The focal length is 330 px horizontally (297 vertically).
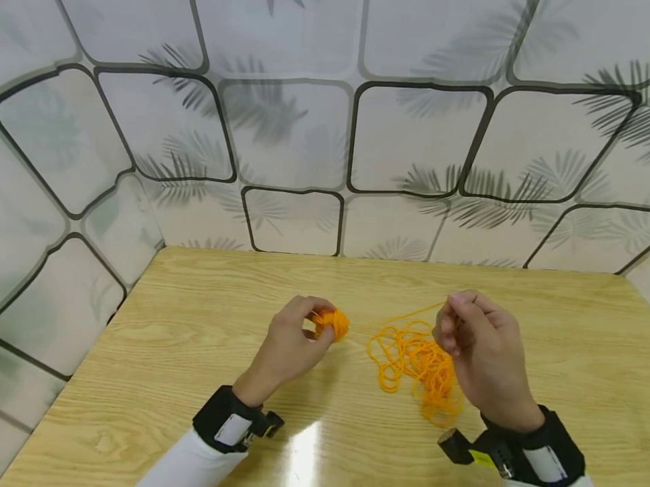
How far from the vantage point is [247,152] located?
1.748ft

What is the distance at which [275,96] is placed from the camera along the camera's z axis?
0.464 metres

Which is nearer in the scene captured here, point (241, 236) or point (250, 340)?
point (250, 340)

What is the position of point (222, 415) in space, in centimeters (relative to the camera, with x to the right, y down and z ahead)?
(-11.0, 20.5, 34.8)

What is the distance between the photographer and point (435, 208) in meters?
0.598

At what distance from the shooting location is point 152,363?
517 mm

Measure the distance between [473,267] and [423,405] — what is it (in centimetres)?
34.8

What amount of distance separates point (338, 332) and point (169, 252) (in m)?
0.458

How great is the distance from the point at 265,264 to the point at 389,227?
0.273m

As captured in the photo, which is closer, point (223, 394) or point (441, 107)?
point (223, 394)

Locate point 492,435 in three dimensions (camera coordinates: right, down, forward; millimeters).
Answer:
(156, 199, 307)

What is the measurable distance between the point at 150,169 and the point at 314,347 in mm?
437

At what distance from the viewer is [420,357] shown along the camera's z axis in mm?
524

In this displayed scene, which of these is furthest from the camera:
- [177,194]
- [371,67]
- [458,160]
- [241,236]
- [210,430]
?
[241,236]

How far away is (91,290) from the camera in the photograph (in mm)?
532

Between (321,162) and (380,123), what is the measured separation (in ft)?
0.371

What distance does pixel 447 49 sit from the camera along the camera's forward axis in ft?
1.347

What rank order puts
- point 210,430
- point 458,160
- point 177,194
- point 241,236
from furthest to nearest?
point 241,236
point 177,194
point 458,160
point 210,430

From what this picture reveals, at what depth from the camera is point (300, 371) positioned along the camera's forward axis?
1.244 ft

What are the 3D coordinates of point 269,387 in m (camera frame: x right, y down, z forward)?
(-0.062, 0.179, 0.363)

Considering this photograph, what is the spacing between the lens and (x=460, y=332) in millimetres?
348

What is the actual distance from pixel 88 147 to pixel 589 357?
881 mm

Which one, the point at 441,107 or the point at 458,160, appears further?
the point at 458,160
